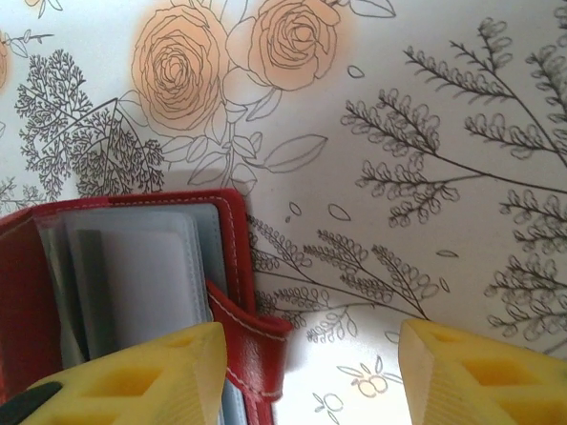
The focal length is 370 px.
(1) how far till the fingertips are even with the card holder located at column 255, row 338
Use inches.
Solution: About 0.2 inches.
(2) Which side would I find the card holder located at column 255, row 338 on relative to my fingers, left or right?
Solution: Left.
